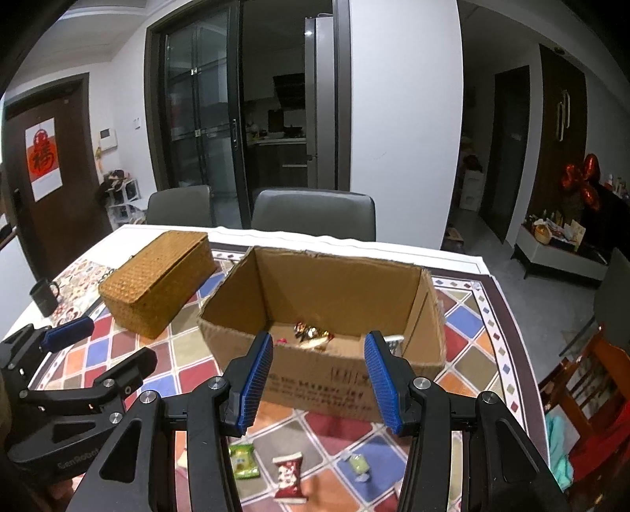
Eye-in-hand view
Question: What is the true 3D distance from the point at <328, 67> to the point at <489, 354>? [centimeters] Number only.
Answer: 149.0

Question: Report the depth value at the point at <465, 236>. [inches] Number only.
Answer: 89.1

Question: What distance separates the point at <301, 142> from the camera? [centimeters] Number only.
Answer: 296.9

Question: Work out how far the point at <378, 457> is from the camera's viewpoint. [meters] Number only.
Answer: 0.220

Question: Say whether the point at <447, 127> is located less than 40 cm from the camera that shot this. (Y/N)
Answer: N

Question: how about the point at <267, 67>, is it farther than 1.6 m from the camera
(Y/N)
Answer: Y

